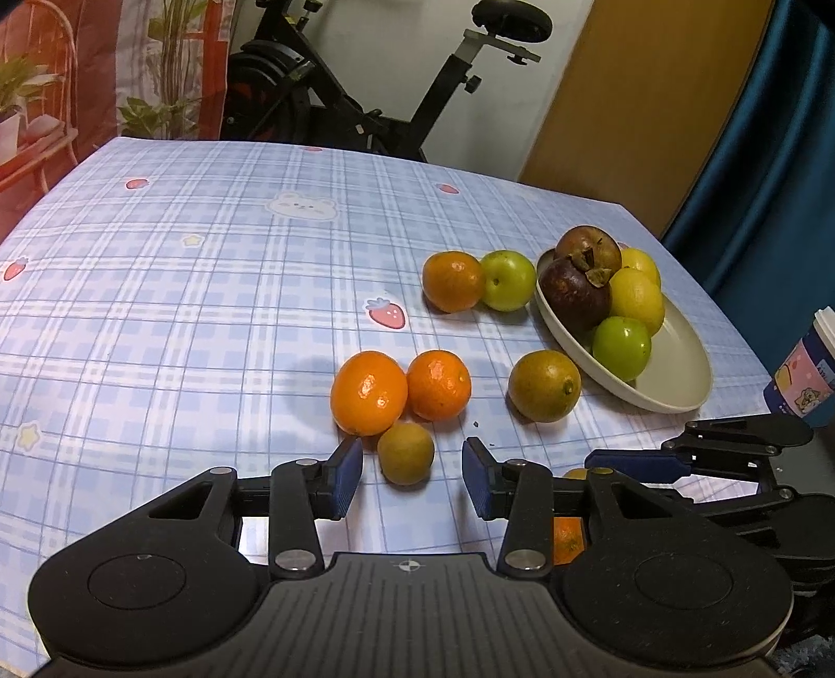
If a laser dot intended for the orange near [369, 391] fell on the green fruit near [621, 347], would the dot be off to the right or left of where it should be?

right

Is the green fruit near [621, 347] most distant from the right or left edge of the photo?

left

To keep the part of the plate near [677, 379] in the shot while discarding one half, right or left, which half goes?

left

Is the strip of image to the left of the plate near [677, 379] wider than the strip to its right?

yes

